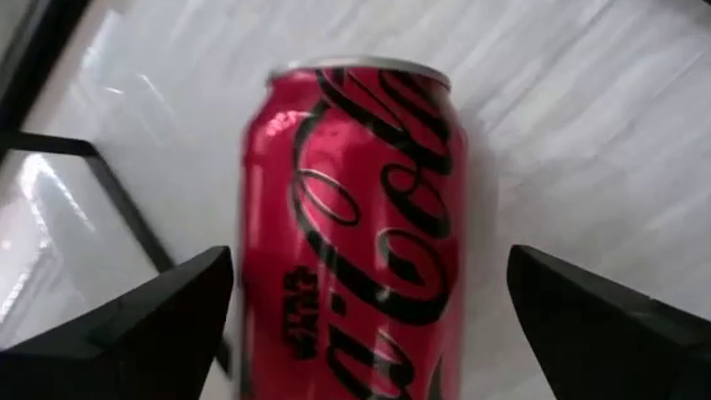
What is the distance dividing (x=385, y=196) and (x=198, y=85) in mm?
145

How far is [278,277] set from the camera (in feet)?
0.312

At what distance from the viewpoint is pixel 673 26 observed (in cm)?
12.0

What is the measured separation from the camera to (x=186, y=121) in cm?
20.2

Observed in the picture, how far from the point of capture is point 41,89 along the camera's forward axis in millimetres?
255

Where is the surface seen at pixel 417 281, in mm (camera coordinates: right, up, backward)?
(14, -19, -96)

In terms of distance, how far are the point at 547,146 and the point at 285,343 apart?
0.100 metres

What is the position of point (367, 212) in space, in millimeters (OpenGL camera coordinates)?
(3, -3, -93)

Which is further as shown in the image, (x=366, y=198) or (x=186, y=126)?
(x=186, y=126)

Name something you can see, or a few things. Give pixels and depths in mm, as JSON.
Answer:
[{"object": "red cola can", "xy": [357, 240], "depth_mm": 93}]

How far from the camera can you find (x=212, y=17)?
0.194m

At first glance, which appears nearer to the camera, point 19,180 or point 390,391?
point 390,391

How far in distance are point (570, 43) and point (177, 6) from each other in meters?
0.182

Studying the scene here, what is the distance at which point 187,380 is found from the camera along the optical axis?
7.5 centimetres

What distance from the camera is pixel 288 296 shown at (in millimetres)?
94

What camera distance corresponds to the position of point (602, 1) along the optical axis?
12.7cm

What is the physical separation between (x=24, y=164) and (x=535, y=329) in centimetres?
32.0

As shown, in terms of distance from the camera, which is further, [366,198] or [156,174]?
[156,174]
